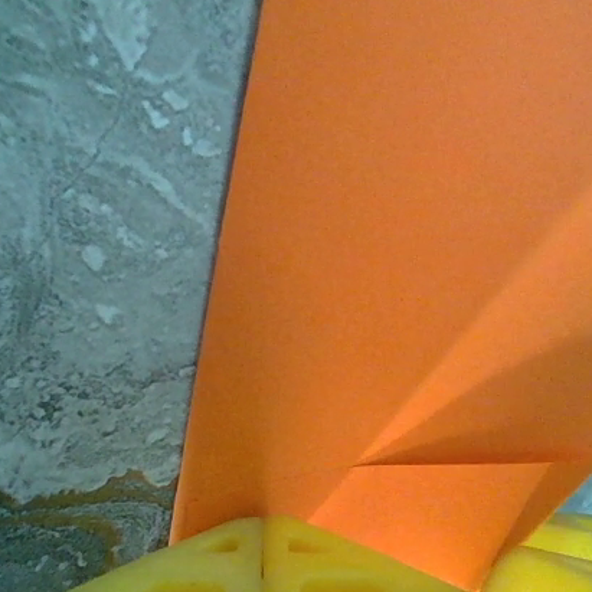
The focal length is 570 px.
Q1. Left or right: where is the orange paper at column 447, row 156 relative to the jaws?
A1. right

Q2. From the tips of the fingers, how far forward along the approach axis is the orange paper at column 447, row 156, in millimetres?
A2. 23

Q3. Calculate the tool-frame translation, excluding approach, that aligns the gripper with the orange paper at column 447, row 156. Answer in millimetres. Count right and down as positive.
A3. 29, -59

